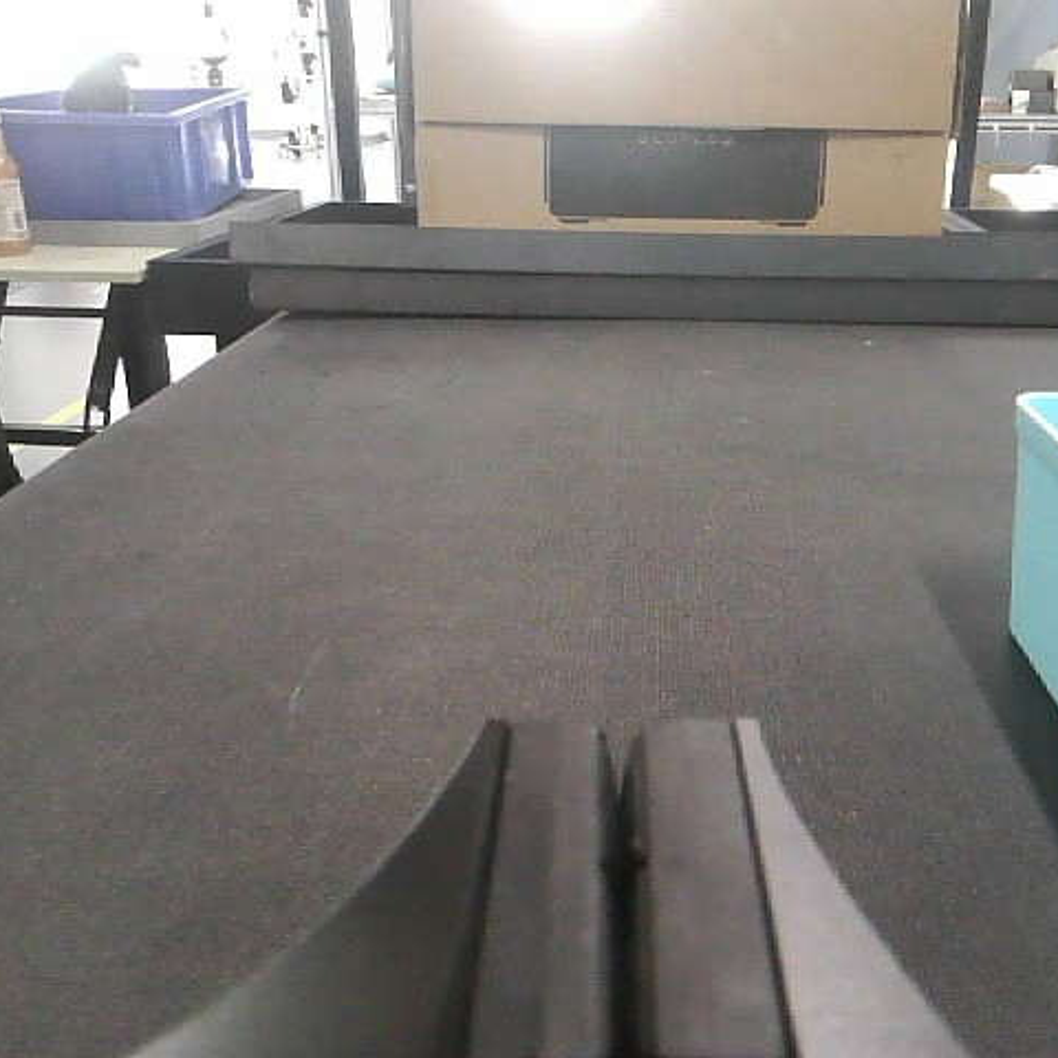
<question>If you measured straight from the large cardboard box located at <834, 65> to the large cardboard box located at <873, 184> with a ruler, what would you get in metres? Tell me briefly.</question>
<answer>Estimated: 0.11 m.</answer>
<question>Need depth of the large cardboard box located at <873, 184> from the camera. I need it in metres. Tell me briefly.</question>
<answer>Roughly 0.95 m from the viewpoint.</answer>
